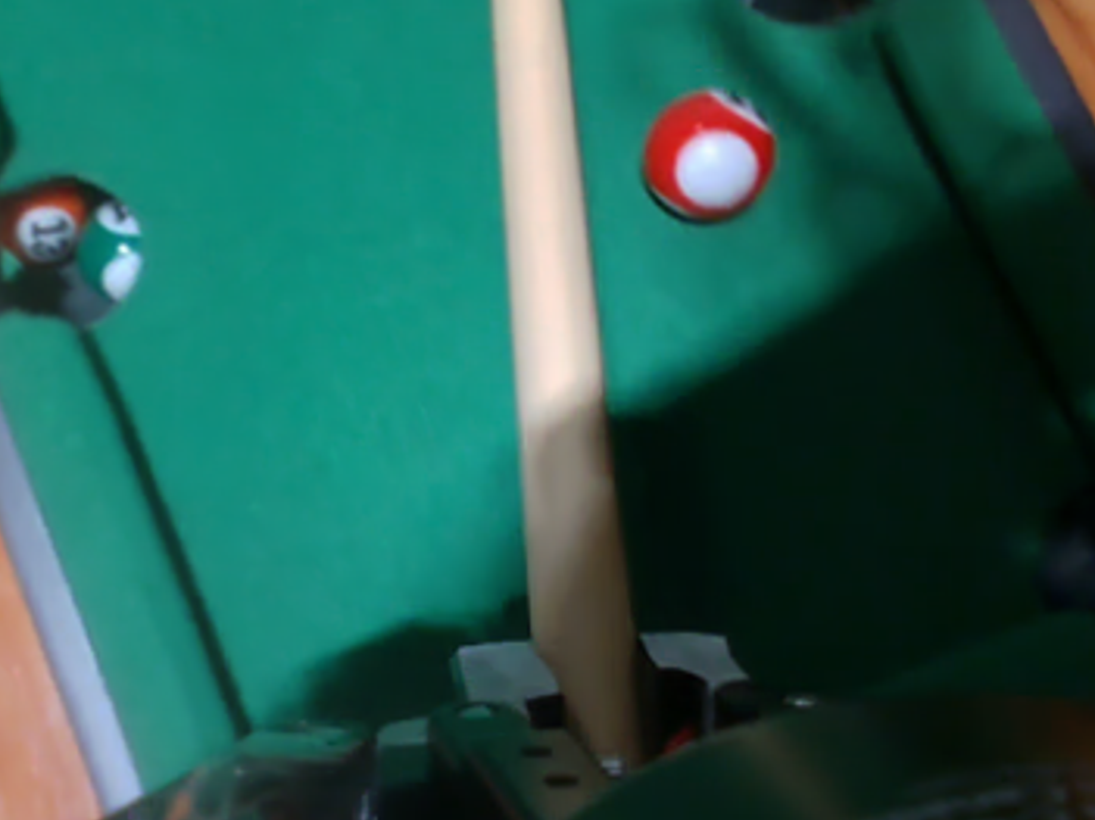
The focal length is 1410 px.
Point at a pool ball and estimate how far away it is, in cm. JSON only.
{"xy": [712, 144], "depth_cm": 27.5}
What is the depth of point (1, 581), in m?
0.34
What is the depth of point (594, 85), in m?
0.30
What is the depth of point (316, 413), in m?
0.29
